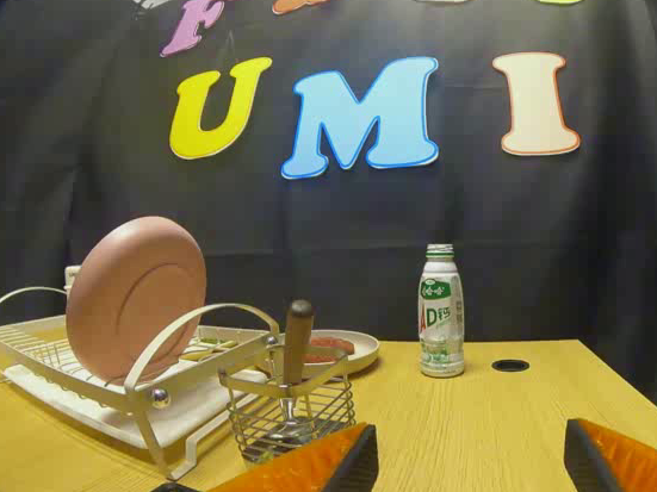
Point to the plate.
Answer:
(135, 297)

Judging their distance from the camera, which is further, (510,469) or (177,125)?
(177,125)

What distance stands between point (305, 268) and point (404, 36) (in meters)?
0.654

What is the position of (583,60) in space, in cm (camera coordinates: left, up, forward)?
(-51.4, 50.7, 64.8)

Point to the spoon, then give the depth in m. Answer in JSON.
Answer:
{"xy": [293, 348], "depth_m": 0.210}

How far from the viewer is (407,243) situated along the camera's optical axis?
74.5 centimetres

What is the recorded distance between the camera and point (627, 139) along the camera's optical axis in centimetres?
60.3

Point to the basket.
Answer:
(291, 419)

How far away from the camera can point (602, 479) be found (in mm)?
70

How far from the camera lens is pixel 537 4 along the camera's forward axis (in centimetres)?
70.6

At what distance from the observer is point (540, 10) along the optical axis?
701 millimetres

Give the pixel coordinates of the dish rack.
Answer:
(59,354)

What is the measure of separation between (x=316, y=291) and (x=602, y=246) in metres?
0.588

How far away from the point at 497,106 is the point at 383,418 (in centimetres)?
69.8

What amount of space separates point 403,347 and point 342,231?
0.289 meters

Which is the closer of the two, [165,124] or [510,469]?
[510,469]

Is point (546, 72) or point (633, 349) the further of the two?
point (546, 72)

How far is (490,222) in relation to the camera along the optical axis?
691 millimetres

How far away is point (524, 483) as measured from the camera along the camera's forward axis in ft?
0.642

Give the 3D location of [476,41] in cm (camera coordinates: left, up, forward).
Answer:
(-28.5, 55.3, 74.3)

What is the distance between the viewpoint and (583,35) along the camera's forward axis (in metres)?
0.654
